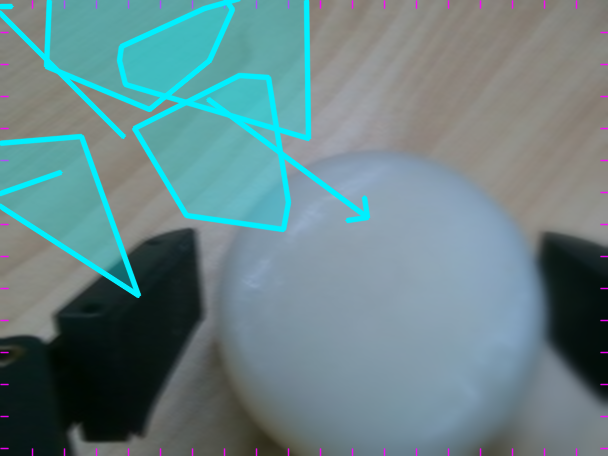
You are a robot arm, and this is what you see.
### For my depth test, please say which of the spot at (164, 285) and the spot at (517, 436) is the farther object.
spot at (517, 436)

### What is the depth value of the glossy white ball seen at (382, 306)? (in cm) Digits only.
7.4

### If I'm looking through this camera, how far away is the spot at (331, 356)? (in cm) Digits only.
7.2

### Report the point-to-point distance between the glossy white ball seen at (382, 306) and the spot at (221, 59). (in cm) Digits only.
11.6

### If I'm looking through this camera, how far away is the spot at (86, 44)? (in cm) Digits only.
15.6

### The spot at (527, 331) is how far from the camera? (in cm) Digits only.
7.3

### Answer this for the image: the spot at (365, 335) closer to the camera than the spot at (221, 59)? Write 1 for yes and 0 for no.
1

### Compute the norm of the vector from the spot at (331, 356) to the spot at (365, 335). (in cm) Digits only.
0.7

